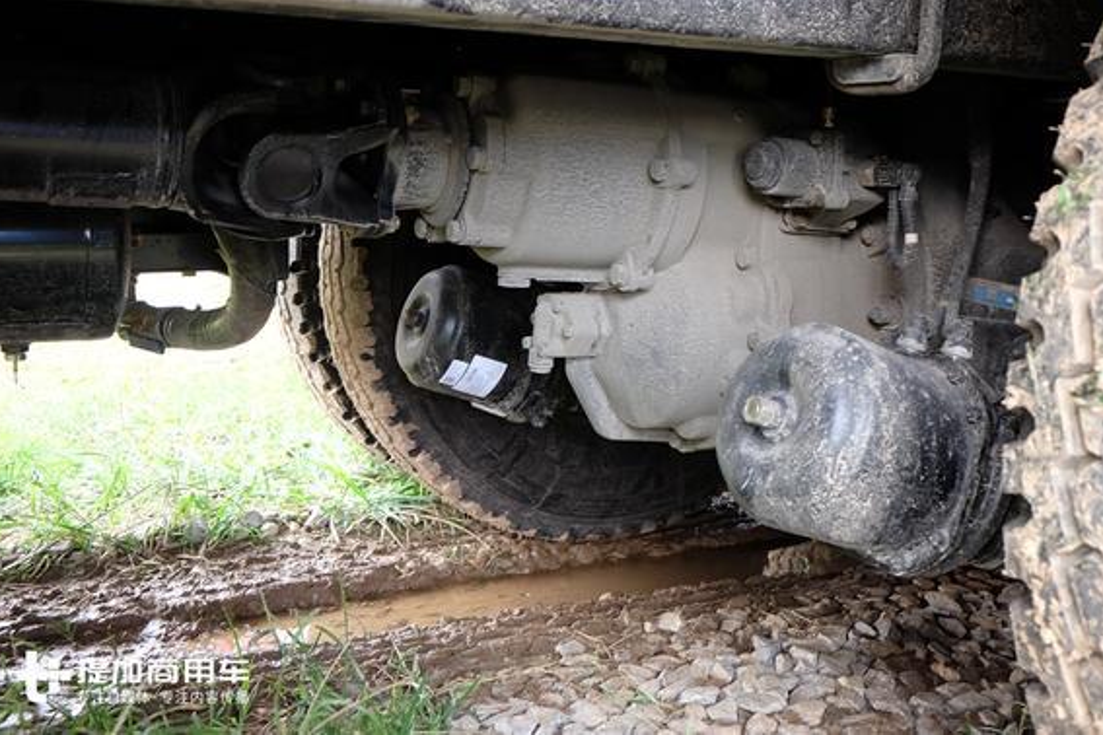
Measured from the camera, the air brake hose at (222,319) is 211.7 centimeters away.
